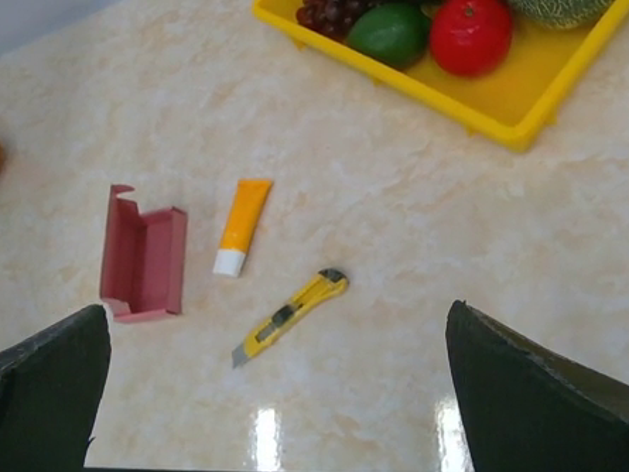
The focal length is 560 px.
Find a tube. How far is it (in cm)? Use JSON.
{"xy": [245, 212], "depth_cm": 62.0}
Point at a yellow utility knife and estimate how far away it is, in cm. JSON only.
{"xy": [330, 283], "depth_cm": 54.7}
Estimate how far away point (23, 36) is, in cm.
99.3
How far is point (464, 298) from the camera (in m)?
0.494
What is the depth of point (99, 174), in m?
0.780
